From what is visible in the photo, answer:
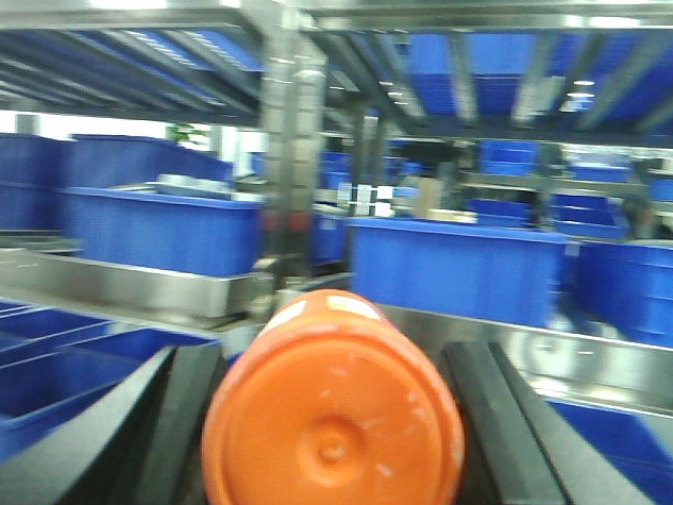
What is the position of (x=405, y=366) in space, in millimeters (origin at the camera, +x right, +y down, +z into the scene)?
(12, 20, 91)

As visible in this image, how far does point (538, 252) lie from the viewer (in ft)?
2.756

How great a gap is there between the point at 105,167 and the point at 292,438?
1.382 meters

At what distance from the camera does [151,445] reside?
89 mm

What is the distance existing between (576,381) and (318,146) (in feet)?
1.931

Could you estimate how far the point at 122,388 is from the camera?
0.095 m

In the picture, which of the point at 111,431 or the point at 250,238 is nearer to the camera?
the point at 111,431

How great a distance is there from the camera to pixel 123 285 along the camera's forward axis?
1068 millimetres

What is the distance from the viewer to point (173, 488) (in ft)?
0.268

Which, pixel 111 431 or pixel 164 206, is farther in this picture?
pixel 164 206

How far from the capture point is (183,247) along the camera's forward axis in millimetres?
1050

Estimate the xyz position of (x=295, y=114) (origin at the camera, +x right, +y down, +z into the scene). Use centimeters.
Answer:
(-7.6, -25.4, 94.4)

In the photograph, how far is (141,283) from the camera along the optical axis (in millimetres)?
1053

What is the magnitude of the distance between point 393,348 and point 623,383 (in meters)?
0.871

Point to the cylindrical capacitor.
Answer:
(332, 454)

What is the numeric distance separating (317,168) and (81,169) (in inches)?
28.14

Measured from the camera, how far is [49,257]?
109.9 centimetres

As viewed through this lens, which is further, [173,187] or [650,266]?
[173,187]
